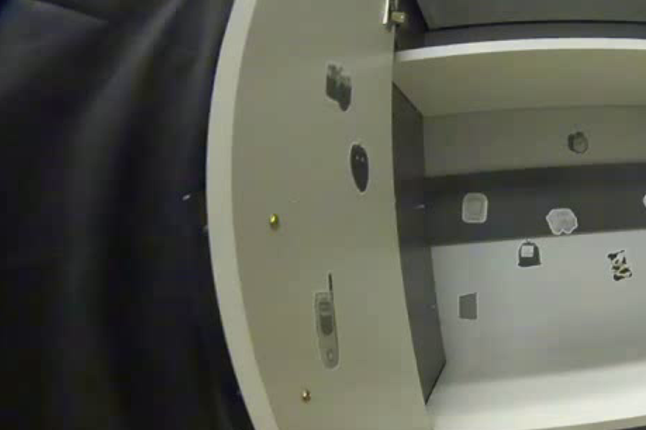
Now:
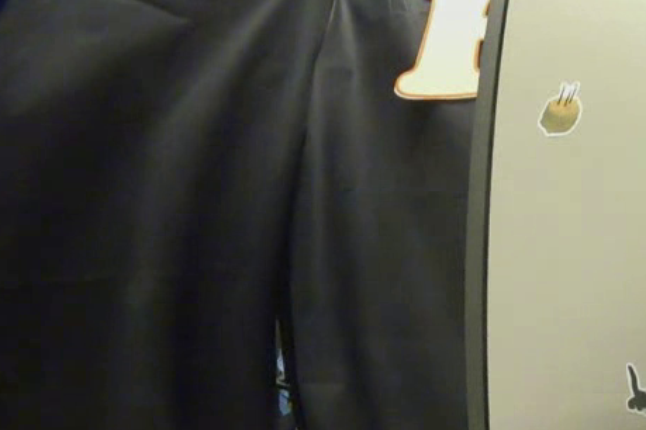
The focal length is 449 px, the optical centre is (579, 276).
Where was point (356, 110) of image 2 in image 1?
hidden
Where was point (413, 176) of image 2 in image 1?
hidden
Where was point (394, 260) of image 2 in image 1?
hidden
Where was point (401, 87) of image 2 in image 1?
hidden
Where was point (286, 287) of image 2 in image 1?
[207, 262]
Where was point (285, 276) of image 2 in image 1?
[204, 252]
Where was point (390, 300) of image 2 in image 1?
hidden
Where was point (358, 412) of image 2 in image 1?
hidden
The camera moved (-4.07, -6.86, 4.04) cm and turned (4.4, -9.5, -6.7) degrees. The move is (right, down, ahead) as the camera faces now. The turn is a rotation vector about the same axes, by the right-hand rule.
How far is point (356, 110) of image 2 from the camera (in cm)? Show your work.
Same point in image 1: hidden, so can't triangulate
Depth by eye ≈ 68.5 cm
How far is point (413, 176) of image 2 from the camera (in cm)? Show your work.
Same point in image 1: hidden, so can't triangulate
Depth by eye ≈ 70.6 cm
